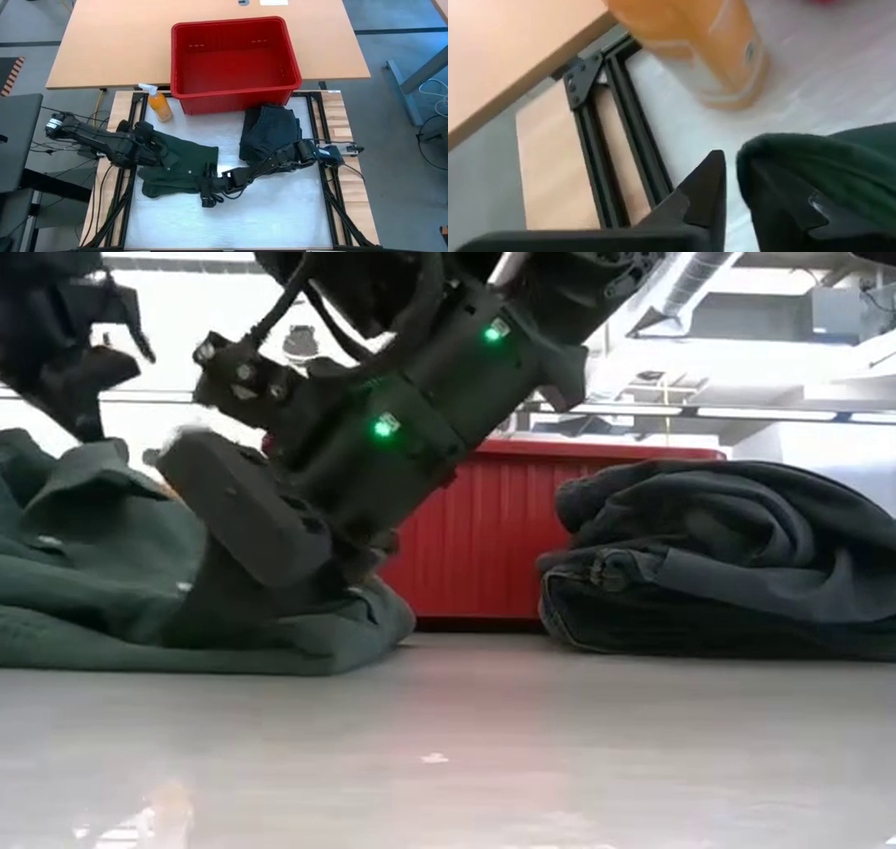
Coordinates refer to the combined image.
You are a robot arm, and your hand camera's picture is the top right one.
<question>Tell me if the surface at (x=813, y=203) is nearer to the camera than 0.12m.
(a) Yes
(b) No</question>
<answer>a</answer>
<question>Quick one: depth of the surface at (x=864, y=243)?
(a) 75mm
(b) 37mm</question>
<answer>b</answer>
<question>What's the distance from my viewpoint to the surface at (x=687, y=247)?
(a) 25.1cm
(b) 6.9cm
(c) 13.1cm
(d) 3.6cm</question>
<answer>d</answer>
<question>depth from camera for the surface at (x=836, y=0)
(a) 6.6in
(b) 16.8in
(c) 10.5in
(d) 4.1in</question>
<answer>c</answer>
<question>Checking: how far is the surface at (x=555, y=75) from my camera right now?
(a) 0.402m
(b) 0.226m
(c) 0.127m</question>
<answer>a</answer>
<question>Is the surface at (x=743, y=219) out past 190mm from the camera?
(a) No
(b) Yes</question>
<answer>b</answer>
